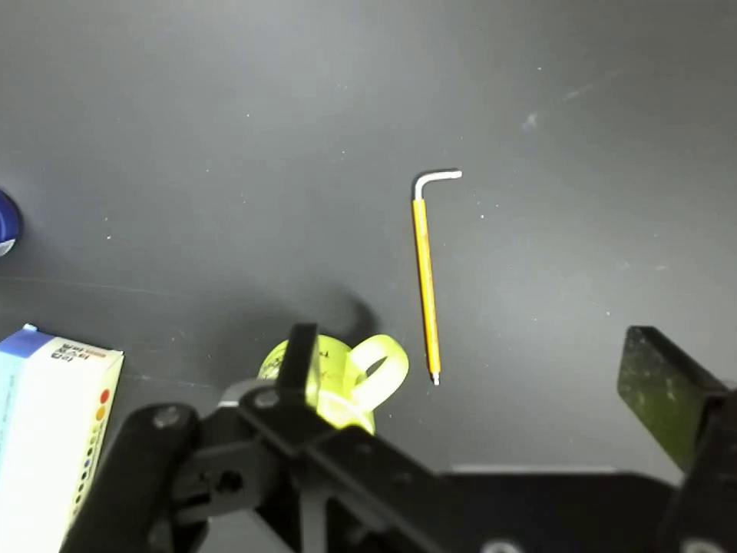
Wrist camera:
I need to know if the mug at (x=335, y=369) is closer than 600 millimetres to the camera.
Answer: yes
I need to know if pixel (x=504, y=518) is closer than 100 millimetres to the camera.
Answer: yes
From where this photo was taken, how far away is pixel (x=446, y=427)? I need it in mm. Spell it out.
Answer: four hundred forty-seven millimetres
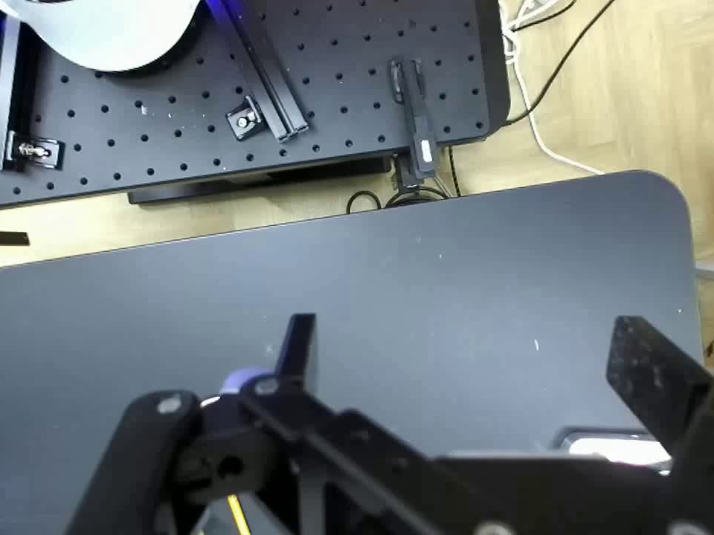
I need to know if pixel (x=713, y=213) is closer than 600 millimetres to the camera.
Answer: no
I need to know if the short orange-yellow strip at (x=237, y=513) is closer than 400 millimetres to the camera.
Answer: no
From where this photo was taken, how far away is pixel (x=556, y=126)? I need it in mm. Spell it out.
Answer: one thousand three hundred sixty-three millimetres
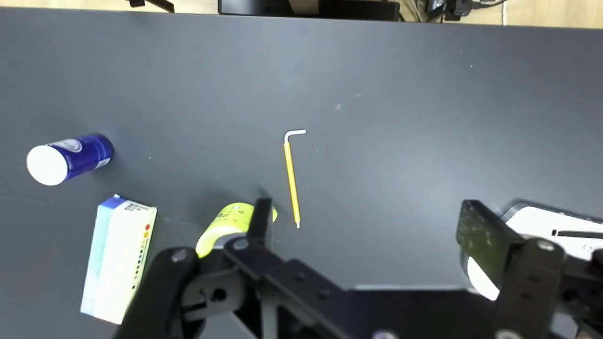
I need to know if the mug at (x=231, y=217) is closer than 300 millimetres to the camera.
Answer: no
I need to know if pixel (x=208, y=179) is closer than 1000 millimetres to the camera.
Answer: yes
From where this photo was taken, how far away is pixel (x=428, y=76)? I need it in mm. Spell it out.
Answer: four hundred ninety-six millimetres
